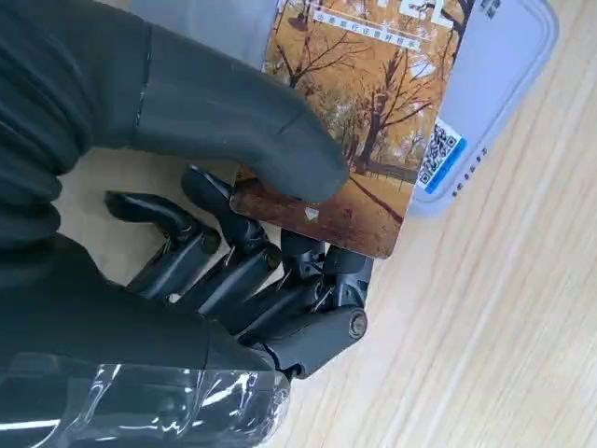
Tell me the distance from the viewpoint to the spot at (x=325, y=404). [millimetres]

173 mm.

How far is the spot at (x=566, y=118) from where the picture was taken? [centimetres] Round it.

15 cm.

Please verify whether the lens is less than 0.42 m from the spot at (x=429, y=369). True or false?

True.

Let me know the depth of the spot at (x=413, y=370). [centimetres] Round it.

17 cm.

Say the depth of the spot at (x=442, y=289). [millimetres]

164 mm.

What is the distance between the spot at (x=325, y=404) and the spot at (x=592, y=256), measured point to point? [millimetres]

135 mm.

